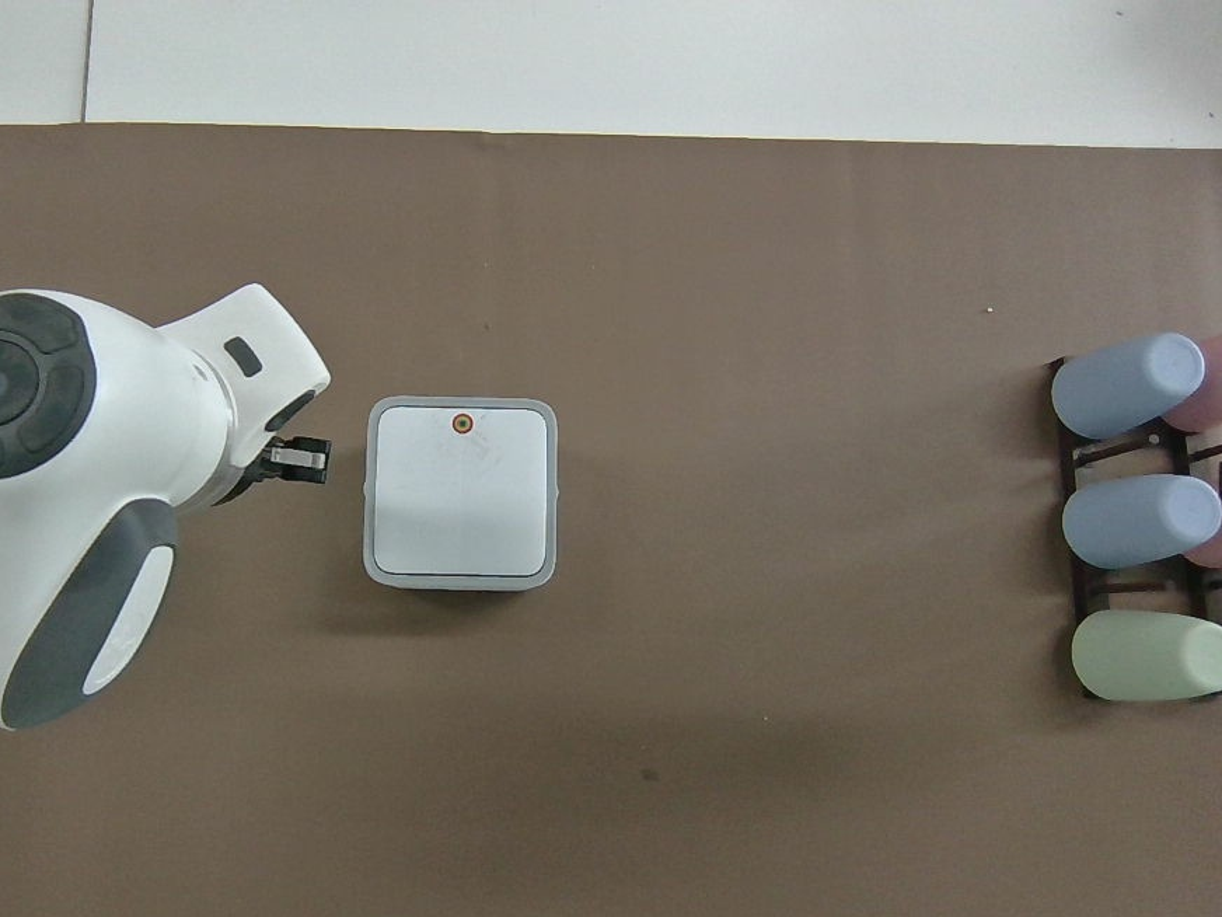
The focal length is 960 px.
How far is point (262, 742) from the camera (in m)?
0.850
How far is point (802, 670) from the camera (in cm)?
86.1
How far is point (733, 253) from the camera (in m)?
0.921
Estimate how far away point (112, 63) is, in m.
0.936
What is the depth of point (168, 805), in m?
0.846
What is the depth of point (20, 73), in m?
0.937
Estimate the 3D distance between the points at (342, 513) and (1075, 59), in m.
0.847
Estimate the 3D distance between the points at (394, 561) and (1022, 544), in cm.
58.1
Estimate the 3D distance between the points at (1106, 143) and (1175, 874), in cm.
68.2
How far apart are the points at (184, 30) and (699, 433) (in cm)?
64.0
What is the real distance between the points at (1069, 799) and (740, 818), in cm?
29.3
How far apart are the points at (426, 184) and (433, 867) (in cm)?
63.2
